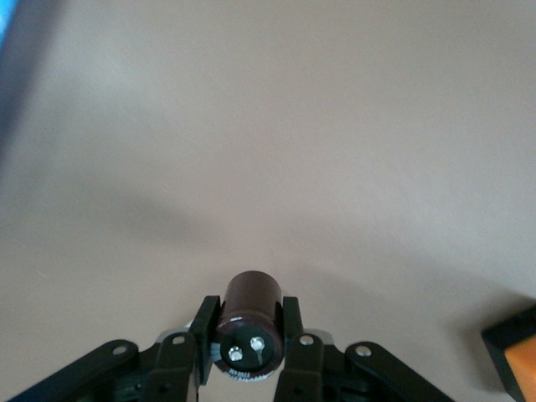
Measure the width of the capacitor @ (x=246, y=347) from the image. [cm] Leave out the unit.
2.6
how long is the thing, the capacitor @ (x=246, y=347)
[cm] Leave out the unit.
5.1
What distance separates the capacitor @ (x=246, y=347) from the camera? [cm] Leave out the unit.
12.9
